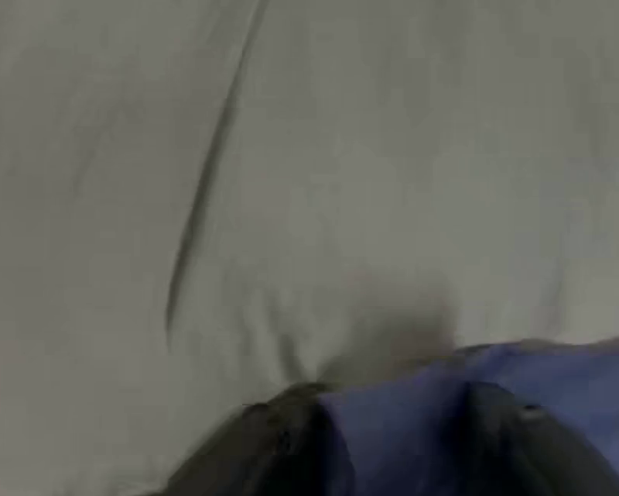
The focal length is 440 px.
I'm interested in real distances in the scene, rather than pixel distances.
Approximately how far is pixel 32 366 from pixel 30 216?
43mm

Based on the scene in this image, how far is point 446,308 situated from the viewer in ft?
0.332

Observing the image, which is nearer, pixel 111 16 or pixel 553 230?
pixel 553 230

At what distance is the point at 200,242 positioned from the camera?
111 millimetres

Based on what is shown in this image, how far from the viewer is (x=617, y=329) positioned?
0.094m

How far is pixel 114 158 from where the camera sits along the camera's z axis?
0.120 m

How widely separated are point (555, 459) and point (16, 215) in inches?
5.93

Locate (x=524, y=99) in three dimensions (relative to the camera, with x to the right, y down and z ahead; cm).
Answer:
(6.4, -4.4, 11.5)

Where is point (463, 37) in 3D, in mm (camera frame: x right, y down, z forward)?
(47, -67, 123)

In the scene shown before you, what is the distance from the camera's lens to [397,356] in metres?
0.099

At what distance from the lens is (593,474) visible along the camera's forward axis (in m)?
0.060

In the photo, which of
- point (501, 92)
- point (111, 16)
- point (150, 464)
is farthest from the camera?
point (111, 16)

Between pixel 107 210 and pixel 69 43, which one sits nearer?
pixel 107 210

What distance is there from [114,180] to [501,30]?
129 millimetres

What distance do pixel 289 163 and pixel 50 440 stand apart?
99 millimetres

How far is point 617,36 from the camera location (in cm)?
12.1

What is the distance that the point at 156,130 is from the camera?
121 millimetres

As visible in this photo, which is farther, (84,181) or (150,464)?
(84,181)

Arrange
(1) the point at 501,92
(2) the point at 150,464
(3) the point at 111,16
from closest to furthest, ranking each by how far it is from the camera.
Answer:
(2) the point at 150,464 < (1) the point at 501,92 < (3) the point at 111,16

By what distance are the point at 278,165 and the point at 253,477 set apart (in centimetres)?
7.5

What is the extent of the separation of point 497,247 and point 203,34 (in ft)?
0.364

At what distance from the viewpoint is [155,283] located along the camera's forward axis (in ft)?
0.356

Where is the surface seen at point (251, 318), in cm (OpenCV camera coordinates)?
(-1.4, 1.7, 10.4)
